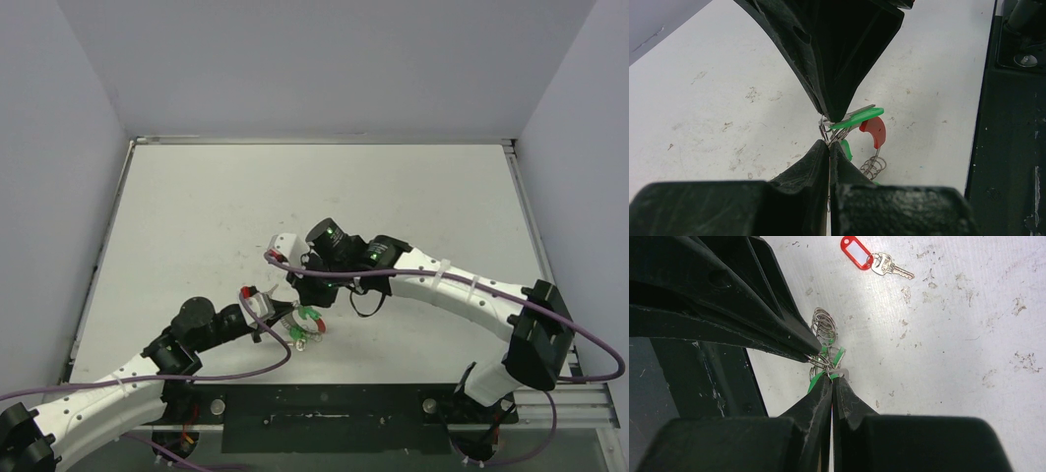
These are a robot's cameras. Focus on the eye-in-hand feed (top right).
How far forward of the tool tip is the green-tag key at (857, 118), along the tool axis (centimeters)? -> approx. 2.4cm
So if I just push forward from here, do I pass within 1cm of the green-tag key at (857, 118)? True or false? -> false
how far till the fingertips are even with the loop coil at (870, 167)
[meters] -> approx. 0.047m
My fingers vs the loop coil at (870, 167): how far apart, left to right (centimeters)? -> right: 5.0cm
